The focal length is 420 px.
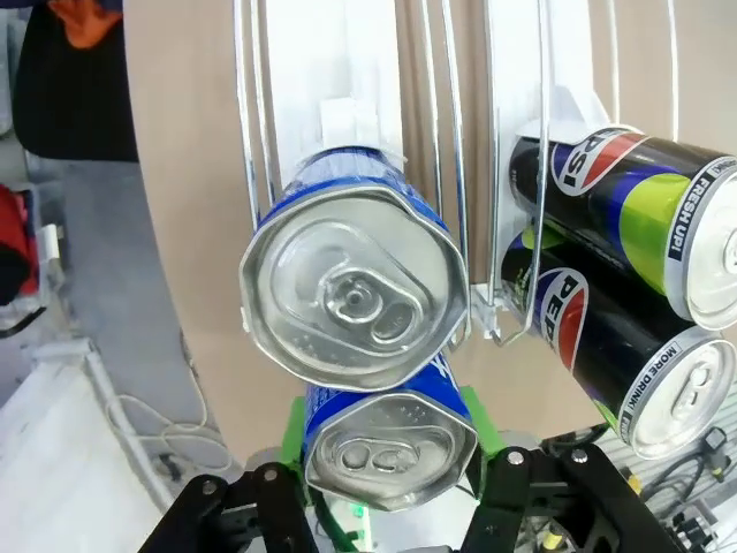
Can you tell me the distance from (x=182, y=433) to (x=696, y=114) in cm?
164.1

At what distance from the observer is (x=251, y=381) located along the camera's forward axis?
27.1cm

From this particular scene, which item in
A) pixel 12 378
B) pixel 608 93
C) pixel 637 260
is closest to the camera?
pixel 637 260

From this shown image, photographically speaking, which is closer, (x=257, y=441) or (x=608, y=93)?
(x=608, y=93)

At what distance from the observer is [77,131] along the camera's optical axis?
63.0cm

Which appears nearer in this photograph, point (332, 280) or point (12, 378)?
point (332, 280)

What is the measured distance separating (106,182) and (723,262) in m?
1.328

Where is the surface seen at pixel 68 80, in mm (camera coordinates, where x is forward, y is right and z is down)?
(579, -572, -386)

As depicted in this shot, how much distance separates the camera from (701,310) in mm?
101

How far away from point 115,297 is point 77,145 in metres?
0.668

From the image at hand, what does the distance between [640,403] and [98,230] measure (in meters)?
1.360

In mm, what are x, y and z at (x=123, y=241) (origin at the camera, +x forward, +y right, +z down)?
(1113, -744, -127)

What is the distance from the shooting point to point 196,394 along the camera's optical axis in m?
1.327

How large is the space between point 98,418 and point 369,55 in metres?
1.554

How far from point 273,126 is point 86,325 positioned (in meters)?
1.376

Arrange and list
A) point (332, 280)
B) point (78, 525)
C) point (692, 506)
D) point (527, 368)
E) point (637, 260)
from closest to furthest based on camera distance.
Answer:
point (332, 280) < point (637, 260) < point (527, 368) < point (692, 506) < point (78, 525)

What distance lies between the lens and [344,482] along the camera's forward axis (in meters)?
0.124

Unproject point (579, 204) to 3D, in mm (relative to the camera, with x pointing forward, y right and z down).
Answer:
(146, 81, -30)

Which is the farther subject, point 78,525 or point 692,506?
point 78,525

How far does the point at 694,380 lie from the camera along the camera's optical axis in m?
0.113

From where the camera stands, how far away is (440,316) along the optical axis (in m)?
0.098

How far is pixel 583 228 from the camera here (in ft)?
0.490

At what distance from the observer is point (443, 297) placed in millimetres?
97
